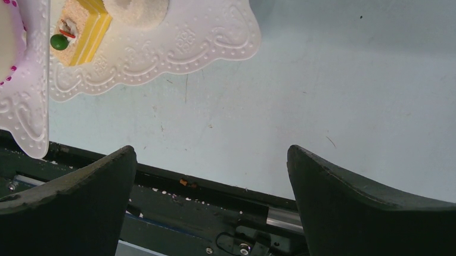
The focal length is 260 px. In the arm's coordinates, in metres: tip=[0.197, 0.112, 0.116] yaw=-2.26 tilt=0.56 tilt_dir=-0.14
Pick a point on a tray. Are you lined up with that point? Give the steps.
Tray: pixel (208, 31)
Where the gripper would land: (248, 93)
Gap right in the image ~ -0.036 m
Gap up in the image ~ 0.057 m
Image right, in the arm's axes = (cos(yaw), sin(yaw)) = (cos(-2.26), sin(-2.26)) = (-0.636, -0.772)
Image up, in the arm's axes = (-sin(yaw), cos(yaw)) = (0.772, -0.636)
Move = gap right * image right + gap up * image up = -0.036 * (-0.636, -0.772) + 0.057 * (0.772, -0.636) = (0.067, -0.008) m
New position = tip + move = (0.197, 0.112) + (0.067, -0.008) = (0.264, 0.104) m
Distance to move = sqrt(0.067**2 + (-0.008)**2) = 0.067 m
Lined up (within 0.02 m)? 0.067 >= 0.02, so no
